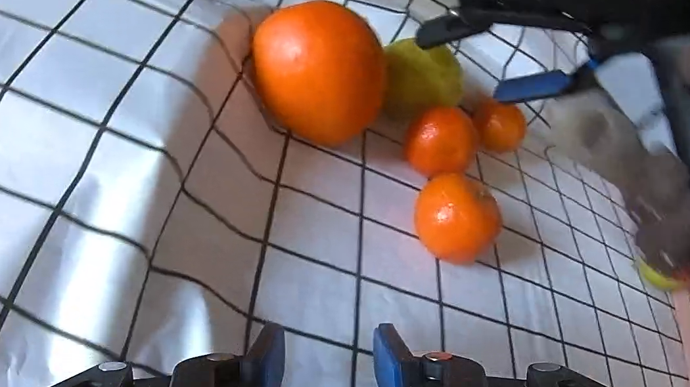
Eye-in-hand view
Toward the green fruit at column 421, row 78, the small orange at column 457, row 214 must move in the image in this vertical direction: up.
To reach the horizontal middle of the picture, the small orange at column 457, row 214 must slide left.
